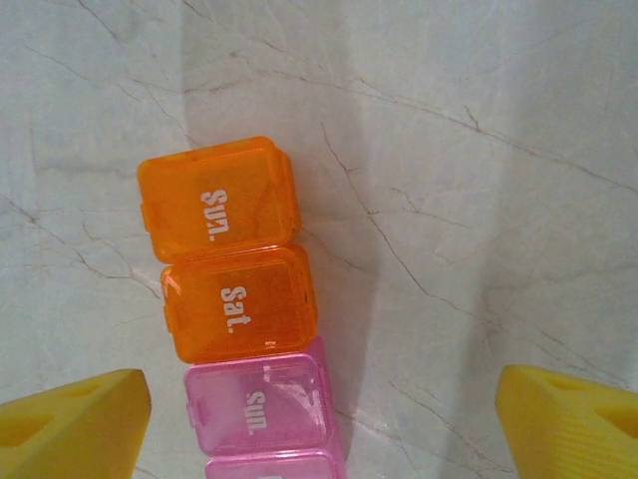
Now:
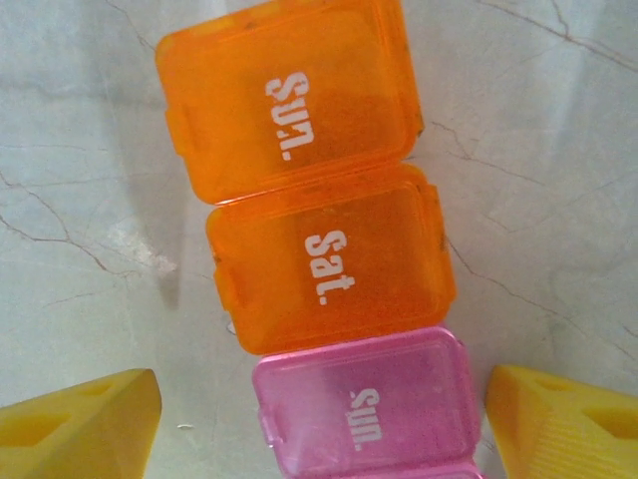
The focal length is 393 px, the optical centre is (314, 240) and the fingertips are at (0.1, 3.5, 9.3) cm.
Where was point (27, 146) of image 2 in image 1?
[105, 211]
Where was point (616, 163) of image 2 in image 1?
[521, 212]
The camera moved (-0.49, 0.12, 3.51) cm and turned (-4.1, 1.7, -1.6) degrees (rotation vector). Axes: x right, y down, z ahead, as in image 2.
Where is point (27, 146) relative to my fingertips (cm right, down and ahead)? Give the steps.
In image 1: (105, 211)
Lens distortion: small
With the camera's turn undone = (105, 211) rotated by (4.1, -1.7, 1.6) degrees = (89, 176)
Shift in x = 89 - 27 = 62 px
Pixels from centre = 89 - 314 = -225 px
Depth = (focal length × move right - pixels from centre × move ahead) / shift = (393 × (-0.49) - (-225) × 3.51) / 62 = (-192.57 - (-789.75)) / 62 = 597.18 / 62 = 9.6 cm
Right of the camera = (x - centre x) × depth / focal length = (27 - 314) × 9.6 / 393 = -7.0 cm
Down from the camera = (y - centre y) × depth / focal length = (146 - 240) × 9.6 / 393 = -2.3 cm
From the fingertips = (right, down, depth) - fingertips = (-7.0, -2.3, 9.6) - (0.1, 3.5, 9.3) = (-7.1, -5.8, 0.3) cm
Would the fingertips close on that exact spot? no
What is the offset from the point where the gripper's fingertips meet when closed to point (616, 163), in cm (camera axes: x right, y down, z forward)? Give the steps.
In image 1: (521, 212)
Lens distortion: small
With the camera's turn undone = (521, 212) rotated by (4.1, -1.7, 1.6) degrees = (509, 190)
Shift in x = 509 - 616 = -107 px
Pixels from centre = 509 - 314 = 195 px
Depth = (focal length × move right - pixels from centre × move ahead) / shift = (393 × (-0.49) - 195 × 3.51) / (-107) = (-192.57 - 684.45) / (-107) = -877.02 / (-107) = 8.2 cm
Right of the camera = (x - centre x) × depth / focal length = (616 - 314) × 8.2 / 393 = 6.3 cm
Down from the camera = (y - centre y) × depth / focal length = (163 - 240) × 8.2 / 393 = -1.6 cm
From the fingertips = (right, down, depth) - fingertips = (6.3, -1.6, 8.2) - (0.1, 3.5, 9.3) = (6.2, -5.1, -1.1) cm
Would the fingertips close on that exact spot? no
